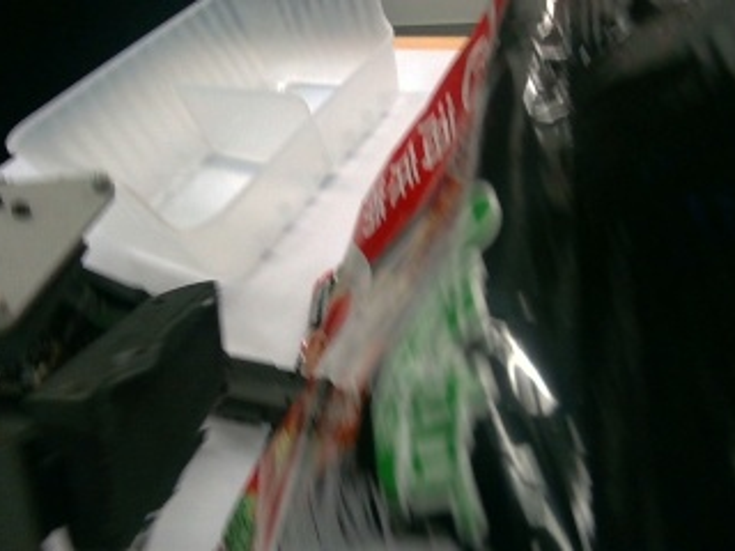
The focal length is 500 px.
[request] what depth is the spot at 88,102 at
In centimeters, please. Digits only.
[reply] 33.7
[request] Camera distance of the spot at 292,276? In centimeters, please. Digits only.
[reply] 29.6
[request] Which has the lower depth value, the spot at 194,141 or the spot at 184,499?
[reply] spot at 184,499
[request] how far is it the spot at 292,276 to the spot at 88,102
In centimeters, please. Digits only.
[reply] 18.4
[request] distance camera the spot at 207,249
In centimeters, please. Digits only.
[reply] 28.1
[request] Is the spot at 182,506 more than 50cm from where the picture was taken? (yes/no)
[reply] No.
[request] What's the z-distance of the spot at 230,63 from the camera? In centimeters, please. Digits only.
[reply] 41.5
